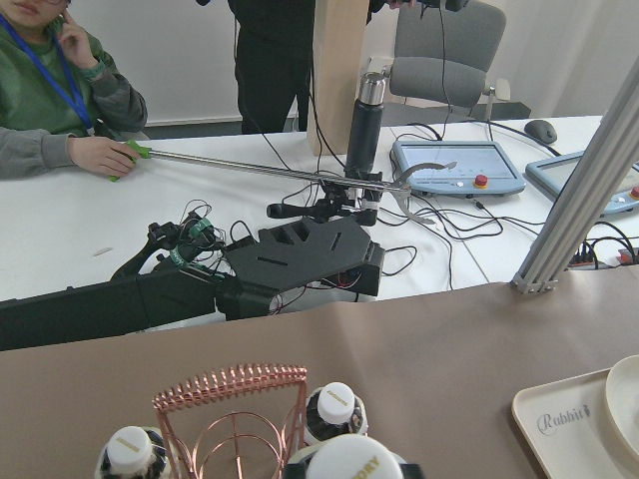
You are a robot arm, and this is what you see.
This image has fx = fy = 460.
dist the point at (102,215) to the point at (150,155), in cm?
Roughly 19.4 cm in a straight line.
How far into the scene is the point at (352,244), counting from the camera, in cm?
The camera is 79.4 cm from the point at (352,244).
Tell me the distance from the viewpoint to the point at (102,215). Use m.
Roughly 0.987 m.
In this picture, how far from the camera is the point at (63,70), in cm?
Looks like 125.8 cm.
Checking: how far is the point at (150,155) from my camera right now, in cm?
Roughly 109.7 cm from the viewpoint.
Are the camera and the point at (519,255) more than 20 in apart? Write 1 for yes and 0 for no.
1
